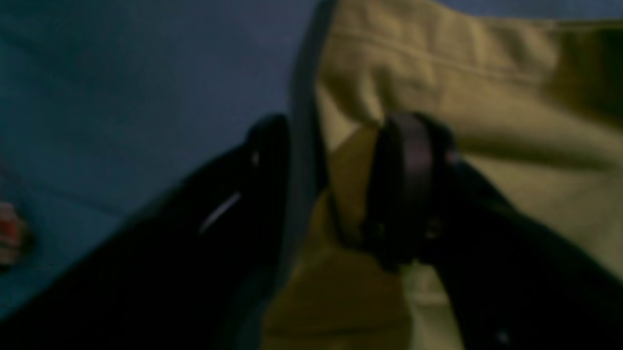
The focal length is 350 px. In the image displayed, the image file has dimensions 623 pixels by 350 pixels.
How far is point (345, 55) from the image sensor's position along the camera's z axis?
0.113m

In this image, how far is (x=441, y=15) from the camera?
0.111m

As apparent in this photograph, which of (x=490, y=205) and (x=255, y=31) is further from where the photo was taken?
(x=255, y=31)

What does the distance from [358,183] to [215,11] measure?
0.075 metres

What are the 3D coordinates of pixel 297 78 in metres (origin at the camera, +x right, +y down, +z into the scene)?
(-0.004, -0.033, 0.120)

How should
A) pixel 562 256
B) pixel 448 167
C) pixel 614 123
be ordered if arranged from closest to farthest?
1. pixel 562 256
2. pixel 448 167
3. pixel 614 123

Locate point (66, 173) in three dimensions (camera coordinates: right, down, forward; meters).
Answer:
(-0.082, -0.001, 0.127)

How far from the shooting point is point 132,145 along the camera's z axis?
125 millimetres

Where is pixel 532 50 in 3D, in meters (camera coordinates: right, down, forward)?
(0.074, -0.042, 0.110)

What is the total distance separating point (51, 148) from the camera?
0.127 metres

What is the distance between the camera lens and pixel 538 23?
0.362 ft

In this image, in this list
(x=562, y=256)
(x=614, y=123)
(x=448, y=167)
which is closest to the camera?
(x=562, y=256)

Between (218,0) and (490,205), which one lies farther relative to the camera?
(218,0)

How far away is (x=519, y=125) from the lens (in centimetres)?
11.0

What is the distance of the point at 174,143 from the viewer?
12.5cm

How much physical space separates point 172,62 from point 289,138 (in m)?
0.047

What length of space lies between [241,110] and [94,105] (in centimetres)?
4.9

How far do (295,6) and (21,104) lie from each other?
0.097 m

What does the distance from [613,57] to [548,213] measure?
57 mm

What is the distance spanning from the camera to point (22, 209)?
0.424ft

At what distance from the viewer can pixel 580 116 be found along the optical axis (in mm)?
111

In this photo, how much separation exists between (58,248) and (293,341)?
87 millimetres
